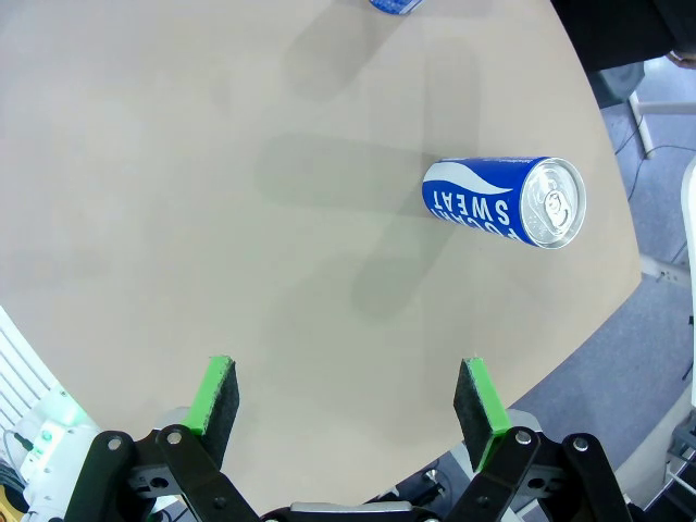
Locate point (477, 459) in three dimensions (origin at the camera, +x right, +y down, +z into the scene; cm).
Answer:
(3.7, 5.6, 10.2)

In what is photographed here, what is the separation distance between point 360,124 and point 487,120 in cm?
11.6

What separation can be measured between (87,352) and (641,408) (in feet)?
9.03

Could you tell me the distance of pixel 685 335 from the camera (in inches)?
73.54

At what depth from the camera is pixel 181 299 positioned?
11.34 inches

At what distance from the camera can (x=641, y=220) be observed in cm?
150.5

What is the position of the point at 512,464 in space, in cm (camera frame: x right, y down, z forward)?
(3.7, 4.5, 7.7)

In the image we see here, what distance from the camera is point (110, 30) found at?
0.727 ft

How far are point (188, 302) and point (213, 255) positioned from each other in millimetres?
44

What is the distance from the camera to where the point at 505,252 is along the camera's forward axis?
0.35 m

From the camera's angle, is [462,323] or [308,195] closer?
[308,195]

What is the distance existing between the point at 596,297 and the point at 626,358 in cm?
183.4

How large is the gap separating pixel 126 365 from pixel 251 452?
0.14 meters

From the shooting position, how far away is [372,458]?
37.0cm

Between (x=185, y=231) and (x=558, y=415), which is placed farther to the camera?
(x=558, y=415)

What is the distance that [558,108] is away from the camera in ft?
1.07

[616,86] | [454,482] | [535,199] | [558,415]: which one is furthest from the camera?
[558,415]

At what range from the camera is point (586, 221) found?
364mm

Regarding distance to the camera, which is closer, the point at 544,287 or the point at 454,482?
the point at 544,287

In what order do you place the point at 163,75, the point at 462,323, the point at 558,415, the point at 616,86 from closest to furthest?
the point at 163,75, the point at 462,323, the point at 616,86, the point at 558,415

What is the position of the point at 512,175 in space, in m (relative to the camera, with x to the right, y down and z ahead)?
(0.090, -0.052, 0.200)

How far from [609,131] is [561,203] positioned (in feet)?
5.28

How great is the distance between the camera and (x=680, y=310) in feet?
5.84
